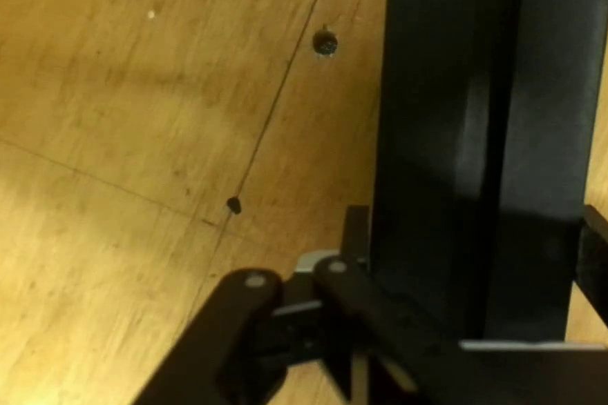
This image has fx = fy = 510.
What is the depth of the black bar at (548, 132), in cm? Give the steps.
Actual size: about 2.5 cm
Edge pixels: (508, 129), (591, 137)
Size in pixels = sqrt((591 - 508)^2 + (137 - 129)^2) = 83 px
Depth = focal length * actual size / size in pixels = 510 * 2.5 / 83 = 15.4 cm
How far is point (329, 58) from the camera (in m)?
0.19
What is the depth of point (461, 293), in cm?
16.8
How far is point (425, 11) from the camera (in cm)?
14.6
